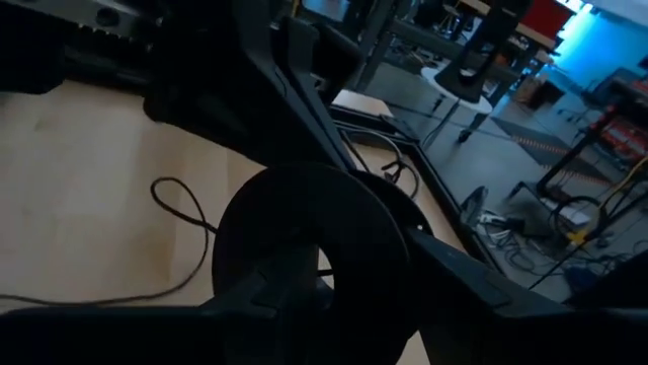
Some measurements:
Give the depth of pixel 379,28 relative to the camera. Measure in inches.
93.3
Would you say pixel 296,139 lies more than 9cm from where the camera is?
yes
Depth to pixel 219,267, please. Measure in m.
0.113
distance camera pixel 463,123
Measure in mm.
3373
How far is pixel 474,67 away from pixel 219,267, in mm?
1825
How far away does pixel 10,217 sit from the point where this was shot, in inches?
9.1
